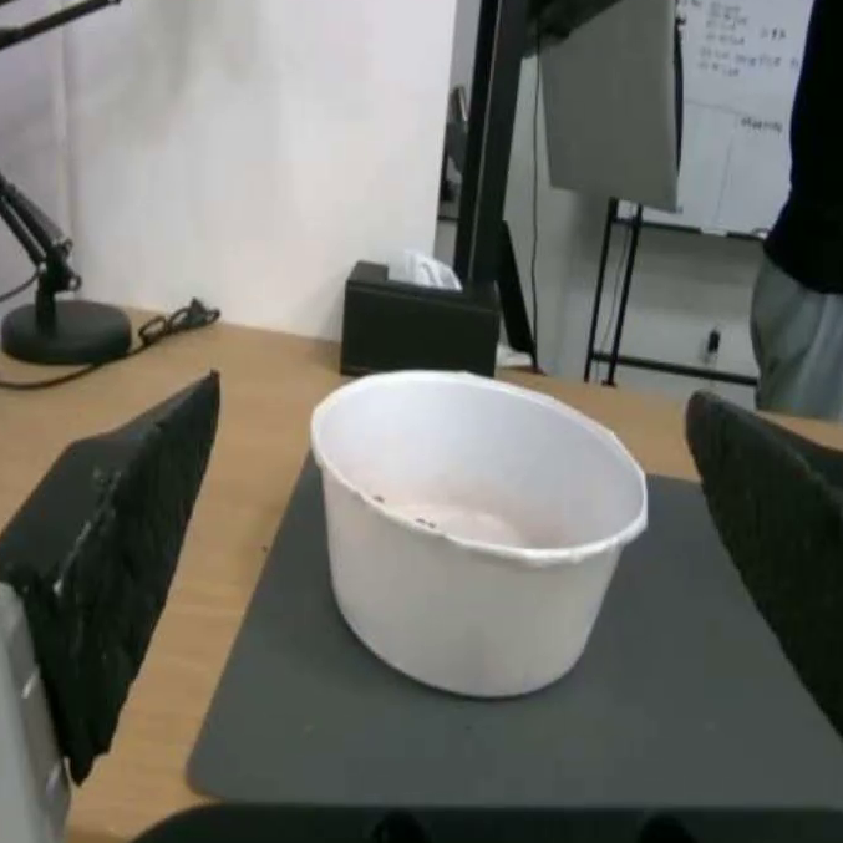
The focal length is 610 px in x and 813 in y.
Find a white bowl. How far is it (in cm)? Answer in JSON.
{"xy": [486, 507], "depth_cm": 51.1}
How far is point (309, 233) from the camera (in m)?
0.841
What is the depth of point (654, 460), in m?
0.660
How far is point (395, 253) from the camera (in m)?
0.844
